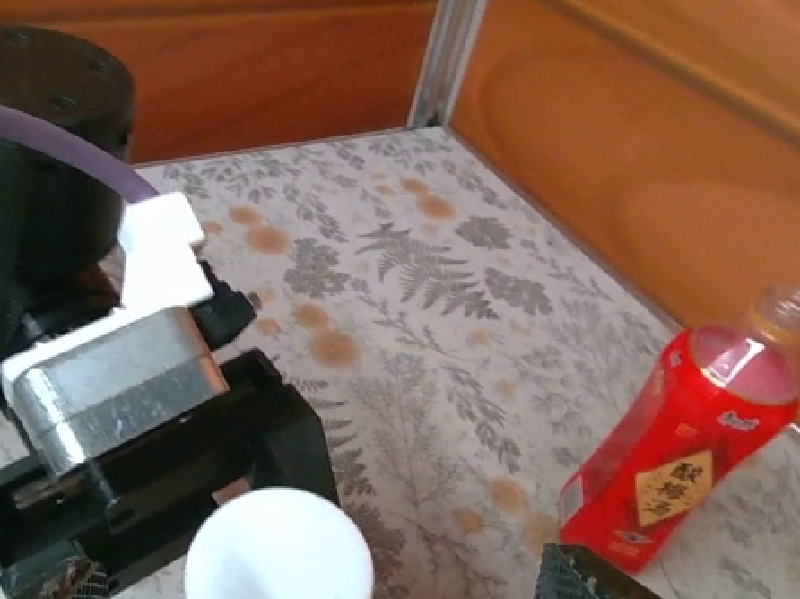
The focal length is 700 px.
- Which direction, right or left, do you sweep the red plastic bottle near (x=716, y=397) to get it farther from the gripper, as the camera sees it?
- Right
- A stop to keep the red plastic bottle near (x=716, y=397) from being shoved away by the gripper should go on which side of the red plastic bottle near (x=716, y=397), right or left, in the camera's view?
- Right
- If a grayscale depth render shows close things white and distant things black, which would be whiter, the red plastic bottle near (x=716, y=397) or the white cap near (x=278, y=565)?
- The white cap
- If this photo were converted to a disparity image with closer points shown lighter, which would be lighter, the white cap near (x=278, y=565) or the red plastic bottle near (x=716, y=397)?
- The white cap
